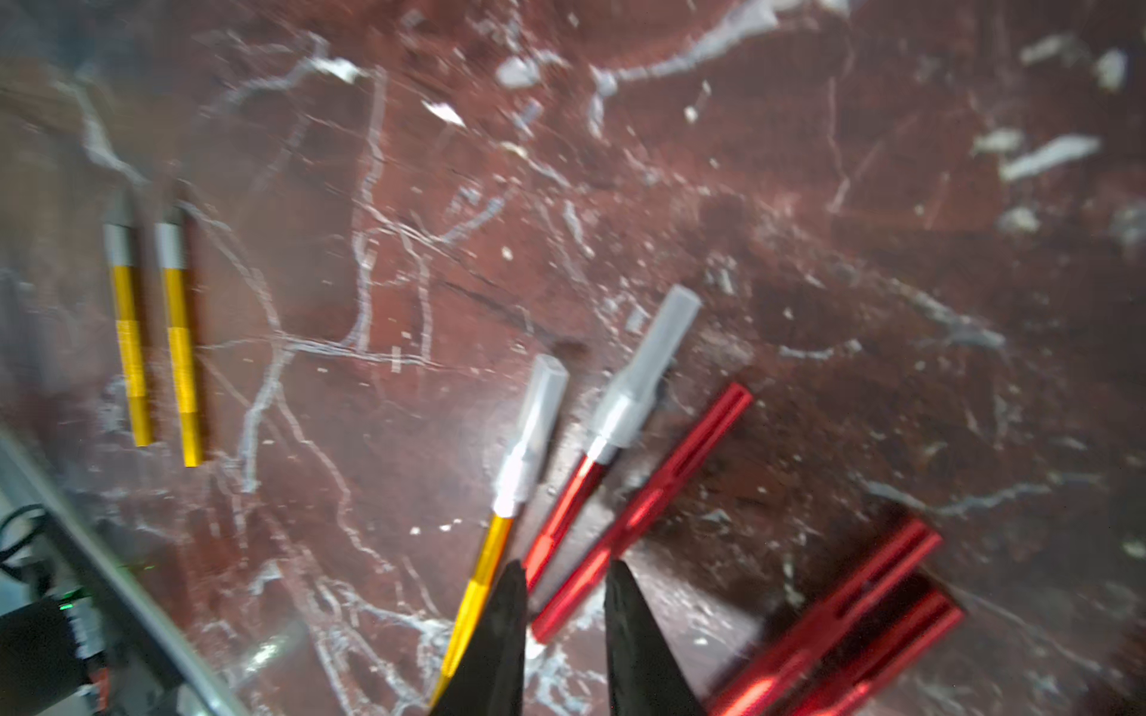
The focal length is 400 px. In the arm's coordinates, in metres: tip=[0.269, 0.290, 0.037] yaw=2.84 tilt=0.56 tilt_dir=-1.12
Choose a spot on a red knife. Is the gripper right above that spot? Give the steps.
Red knife: pixel (645, 508)
Spot straight below the gripper: (600, 529)
Error right in the picture ~ 0.014 m
Error up in the picture ~ 0.011 m
Picture right, in the arm's axes = (cos(yaw), sin(yaw)) = (cos(2.84), sin(2.84)) = (-0.955, 0.297)
Picture up, in the arm's axes = (-sin(yaw), cos(yaw)) = (-0.297, -0.955)
Move = error right * picture right + error up * picture up = 0.014 * (-0.955, 0.297) + 0.011 * (-0.297, -0.955) = (-0.017, -0.006) m
New position = tip + move = (0.269, 0.290) + (-0.017, -0.006) = (0.252, 0.284) m
Distance to move = sqrt((-0.017)**2 + (-0.006)**2) = 0.018 m
Lined up (within 0.02 m)? 0.018 < 0.02, so yes
